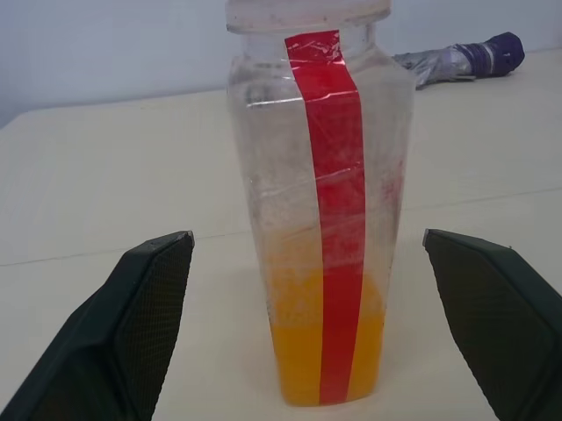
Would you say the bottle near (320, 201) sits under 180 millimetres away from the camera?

Yes

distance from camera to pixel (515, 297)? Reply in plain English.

Looking through the camera, pixel (515, 297) is about 64 millimetres away.

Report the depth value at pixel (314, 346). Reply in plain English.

The camera sees pixel (314, 346) at a depth of 127 millimetres.

